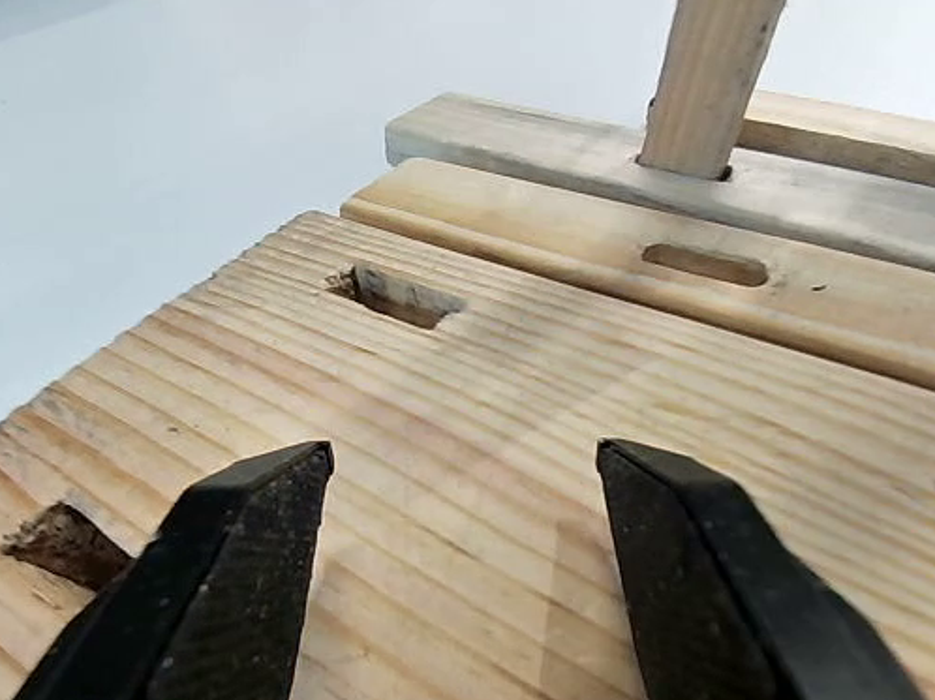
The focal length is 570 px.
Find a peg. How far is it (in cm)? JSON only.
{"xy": [729, 45], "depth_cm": 15.4}
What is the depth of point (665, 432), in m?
0.118
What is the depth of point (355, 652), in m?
0.094
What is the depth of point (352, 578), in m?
0.103
